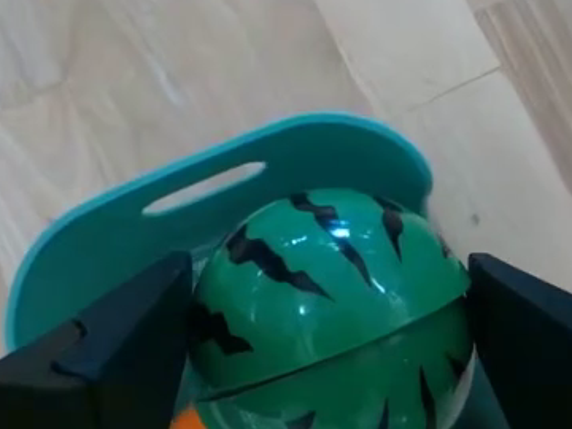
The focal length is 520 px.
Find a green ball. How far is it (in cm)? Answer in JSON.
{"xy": [336, 267], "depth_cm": 8.3}
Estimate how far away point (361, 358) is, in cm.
7.8
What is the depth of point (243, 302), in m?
0.08
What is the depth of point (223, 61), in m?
0.17
